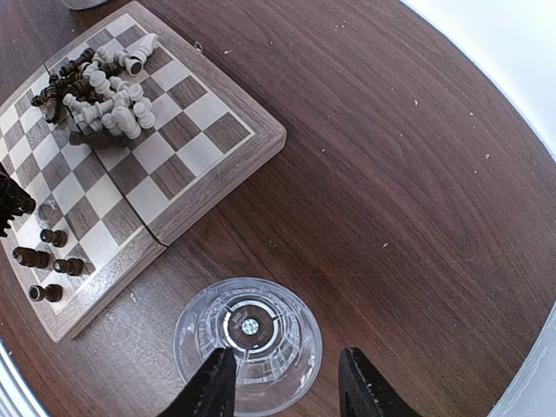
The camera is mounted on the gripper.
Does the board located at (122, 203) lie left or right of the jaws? left
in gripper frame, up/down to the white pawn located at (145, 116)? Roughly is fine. up by 7 cm
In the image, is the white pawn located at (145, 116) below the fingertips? no
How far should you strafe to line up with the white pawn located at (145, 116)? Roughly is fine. left by 12 cm
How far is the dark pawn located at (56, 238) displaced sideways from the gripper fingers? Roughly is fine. left by 19 cm
